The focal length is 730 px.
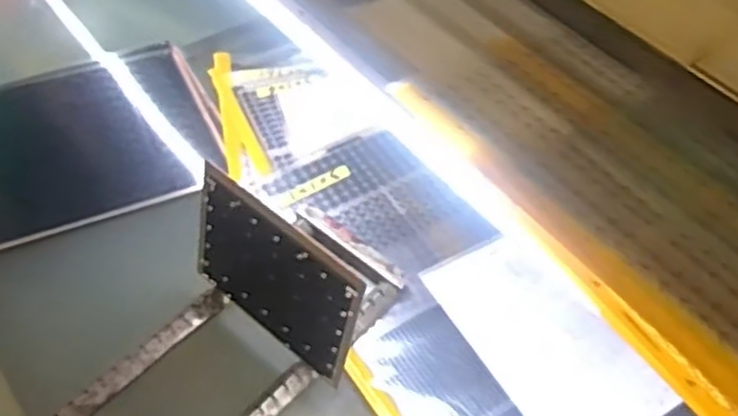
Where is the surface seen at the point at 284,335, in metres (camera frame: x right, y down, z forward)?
(-0.100, 0.149, 0.863)

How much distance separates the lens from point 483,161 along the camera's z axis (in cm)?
67.3

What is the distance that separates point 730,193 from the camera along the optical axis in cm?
68.7

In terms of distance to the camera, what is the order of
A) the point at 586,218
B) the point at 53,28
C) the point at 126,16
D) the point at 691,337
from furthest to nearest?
the point at 126,16 > the point at 53,28 > the point at 586,218 > the point at 691,337

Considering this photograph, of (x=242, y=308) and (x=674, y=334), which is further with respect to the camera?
(x=242, y=308)

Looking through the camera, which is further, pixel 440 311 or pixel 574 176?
pixel 440 311

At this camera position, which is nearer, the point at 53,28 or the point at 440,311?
the point at 440,311

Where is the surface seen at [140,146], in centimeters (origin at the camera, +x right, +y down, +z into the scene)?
(-33.8, -9.1, 108.9)

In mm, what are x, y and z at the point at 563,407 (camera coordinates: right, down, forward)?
(235, 242, 887)

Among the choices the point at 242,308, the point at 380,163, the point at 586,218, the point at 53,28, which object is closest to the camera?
the point at 586,218

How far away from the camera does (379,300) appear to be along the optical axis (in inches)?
36.12

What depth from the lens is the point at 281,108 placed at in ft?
3.77

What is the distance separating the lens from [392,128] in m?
1.13

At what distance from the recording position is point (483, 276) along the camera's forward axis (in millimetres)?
990

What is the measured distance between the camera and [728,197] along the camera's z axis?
68.1cm

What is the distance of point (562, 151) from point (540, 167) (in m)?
0.03

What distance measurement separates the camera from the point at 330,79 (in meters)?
1.19

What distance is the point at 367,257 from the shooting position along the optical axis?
94.5 centimetres

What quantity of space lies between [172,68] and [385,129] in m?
0.38

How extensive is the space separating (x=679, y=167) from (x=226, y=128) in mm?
668

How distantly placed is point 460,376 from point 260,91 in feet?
1.82

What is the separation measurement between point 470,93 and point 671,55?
0.26 meters

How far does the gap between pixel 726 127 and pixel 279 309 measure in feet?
1.70
